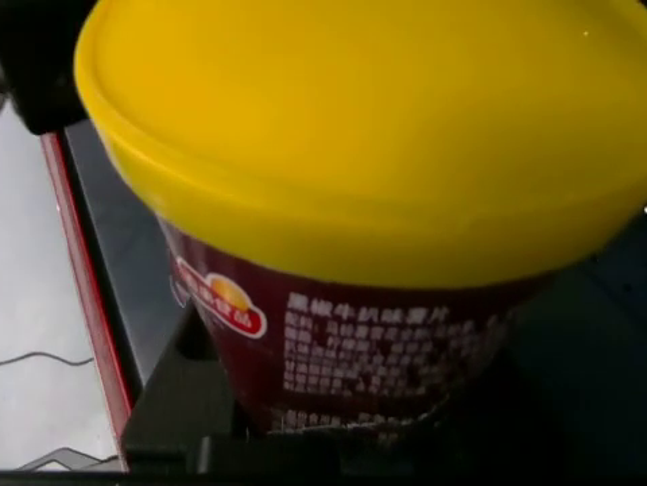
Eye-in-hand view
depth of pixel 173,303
289 mm
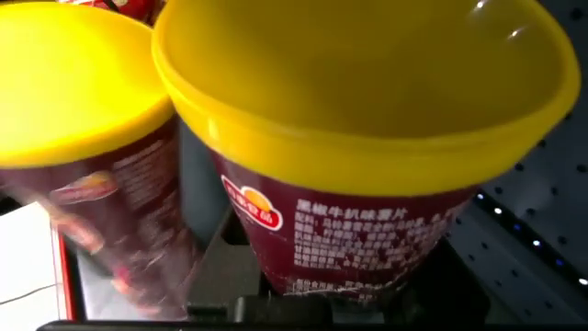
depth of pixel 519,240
223 mm
